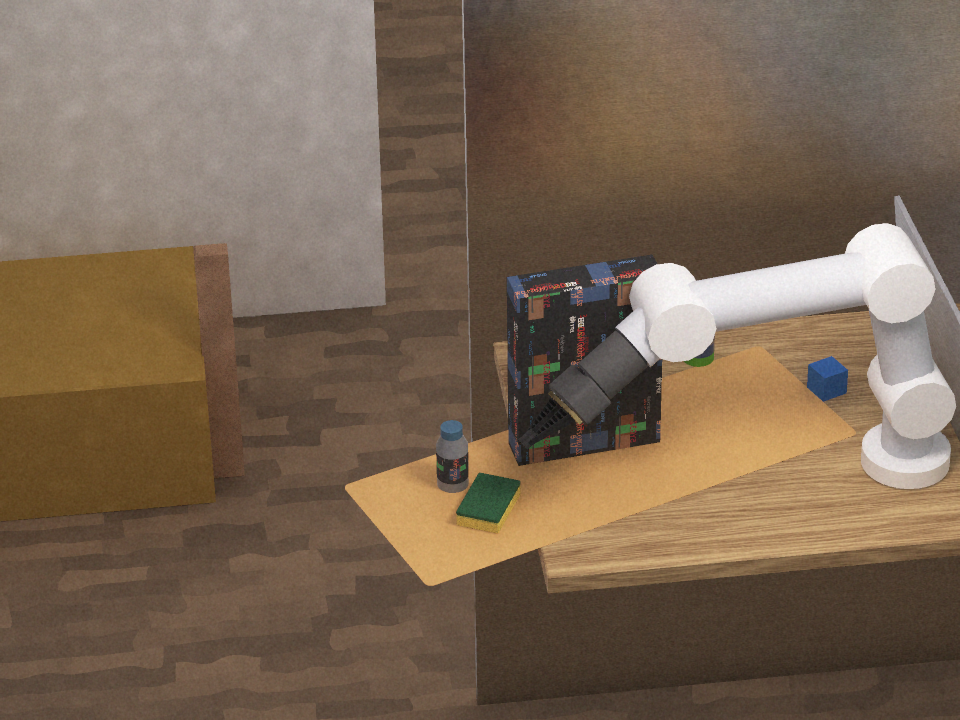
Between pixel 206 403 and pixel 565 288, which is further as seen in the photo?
pixel 206 403

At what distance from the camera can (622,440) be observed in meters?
4.08

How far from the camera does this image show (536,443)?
4.04 metres

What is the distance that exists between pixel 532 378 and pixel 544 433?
13.3cm

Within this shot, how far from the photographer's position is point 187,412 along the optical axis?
534.2cm

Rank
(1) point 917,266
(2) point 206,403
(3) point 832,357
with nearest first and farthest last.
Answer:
(1) point 917,266
(3) point 832,357
(2) point 206,403

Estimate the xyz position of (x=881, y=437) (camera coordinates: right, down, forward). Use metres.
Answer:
(0.550, 0.106, 4.024)

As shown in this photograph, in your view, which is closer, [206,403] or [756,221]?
[756,221]

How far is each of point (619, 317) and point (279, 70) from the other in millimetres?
1865

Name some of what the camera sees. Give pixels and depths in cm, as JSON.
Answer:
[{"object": "box", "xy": [563, 338], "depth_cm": 395.2}, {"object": "sponge", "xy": [488, 503], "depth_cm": 394.9}]

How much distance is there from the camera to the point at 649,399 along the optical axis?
4.05 metres

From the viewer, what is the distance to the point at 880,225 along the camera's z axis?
3.87 metres

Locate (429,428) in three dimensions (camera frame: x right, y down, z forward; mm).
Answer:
(-97, 132, 5654)

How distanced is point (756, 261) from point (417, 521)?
86.6 cm

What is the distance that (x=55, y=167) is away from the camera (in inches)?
225.11

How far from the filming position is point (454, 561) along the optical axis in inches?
153.02

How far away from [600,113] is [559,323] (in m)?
0.54

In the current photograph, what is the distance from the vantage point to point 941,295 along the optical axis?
157.99 inches
